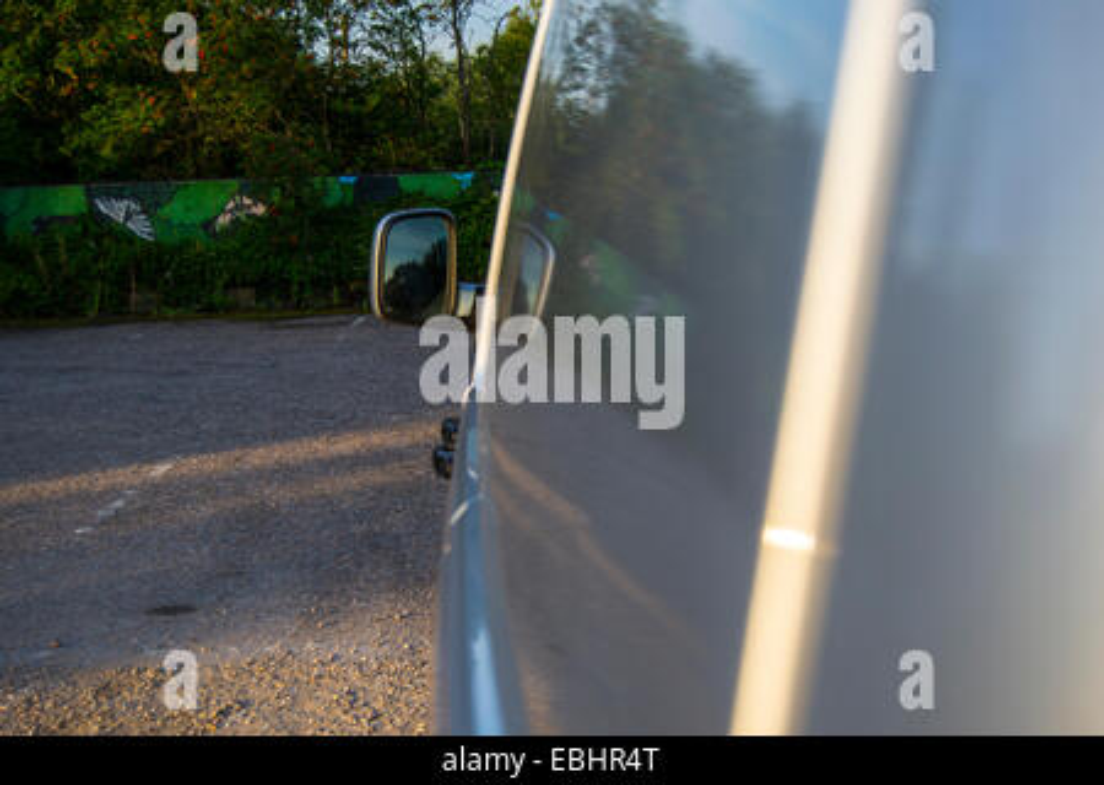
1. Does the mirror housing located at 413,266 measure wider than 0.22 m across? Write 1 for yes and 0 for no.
0
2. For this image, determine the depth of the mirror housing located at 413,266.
The camera is 2.58 m from the mirror housing located at 413,266.
